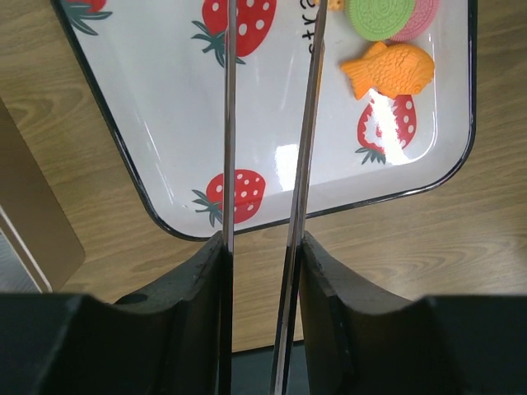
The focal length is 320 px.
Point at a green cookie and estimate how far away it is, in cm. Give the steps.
Location: (377, 20)
Edge pixels: (350, 20), (408, 20)
Size in pixels = 408 − 350 = 58 px
Actual size ≈ 3.9 cm
Depth = focal length × actual size / size in pixels = 320 × 3.9 / 58 = 21.5 cm
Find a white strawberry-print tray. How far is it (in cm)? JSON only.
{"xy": [151, 55], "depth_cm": 23.0}
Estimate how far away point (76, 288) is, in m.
0.323
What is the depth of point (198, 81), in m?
0.238
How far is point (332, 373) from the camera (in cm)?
6.9
